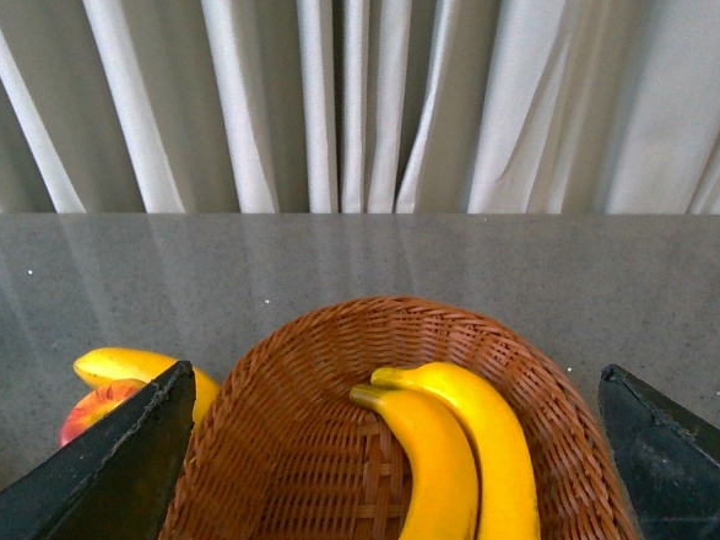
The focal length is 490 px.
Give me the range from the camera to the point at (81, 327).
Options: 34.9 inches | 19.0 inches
19.0 inches
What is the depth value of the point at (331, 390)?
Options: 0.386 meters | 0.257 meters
0.386 meters
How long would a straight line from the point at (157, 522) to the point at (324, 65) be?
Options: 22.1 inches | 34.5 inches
22.1 inches
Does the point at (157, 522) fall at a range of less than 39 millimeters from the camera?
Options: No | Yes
No
